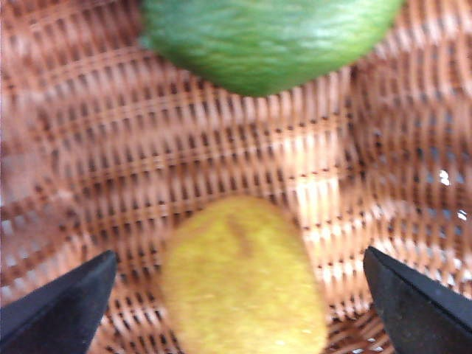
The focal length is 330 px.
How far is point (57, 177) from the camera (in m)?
0.143
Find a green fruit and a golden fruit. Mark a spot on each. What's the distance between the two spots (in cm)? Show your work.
Green fruit: at (265, 36), depth ~ 9.4 cm
Golden fruit: at (243, 279), depth ~ 10.6 cm
Difference in the image plane ~ 7.2 cm
Depth difference = 10.6 - 9.4 = 1.2 cm
Straight-line distance = sqrt(difference in the image plane**2 + depth difference**2) = sqrt(7.2**2 + 1.2**2) = 7.3 cm
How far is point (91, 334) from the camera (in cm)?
10.6
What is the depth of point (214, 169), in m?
0.148
